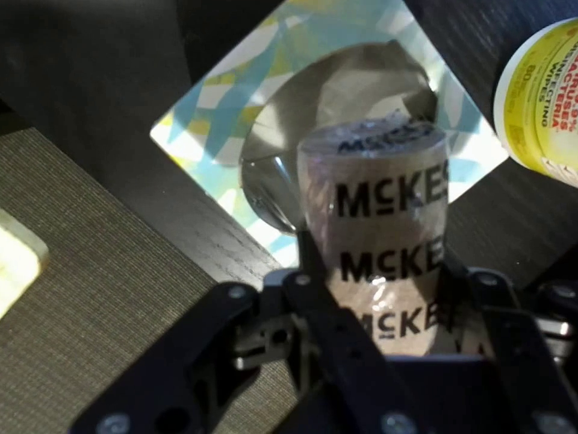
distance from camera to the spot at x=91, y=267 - 1.164 m.
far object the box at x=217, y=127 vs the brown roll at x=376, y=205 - The box.
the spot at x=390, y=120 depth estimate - 0.153 m.
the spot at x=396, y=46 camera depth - 0.182 m.
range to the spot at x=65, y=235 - 1.132 m.
